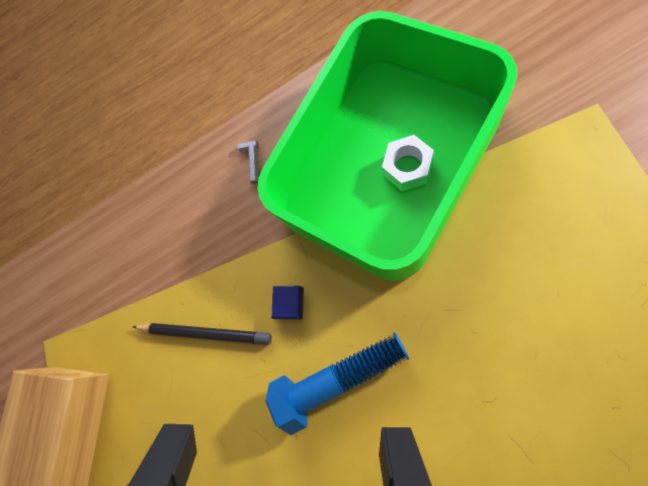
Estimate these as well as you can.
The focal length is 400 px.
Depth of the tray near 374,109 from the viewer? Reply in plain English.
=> From the viewpoint of this photo, the tray near 374,109 is 31.3 cm away.
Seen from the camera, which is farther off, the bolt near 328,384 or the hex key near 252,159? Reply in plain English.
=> Out of the bolt near 328,384 and the hex key near 252,159, the one further from the camera is the hex key.
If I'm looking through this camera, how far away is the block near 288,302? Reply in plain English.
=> Measured from the camera, the block near 288,302 is 28.2 cm away.
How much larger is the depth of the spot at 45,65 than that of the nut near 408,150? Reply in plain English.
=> Measured from the camera, the spot at 45,65 sits behind the nut near 408,150 by 101.6 cm.
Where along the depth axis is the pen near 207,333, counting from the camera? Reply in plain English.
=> By my estimate, the pen near 207,333 is 29.4 cm from the camera.
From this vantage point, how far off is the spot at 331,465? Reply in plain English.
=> Along the camera's viewing axis, the spot at 331,465 is 26.3 cm out.
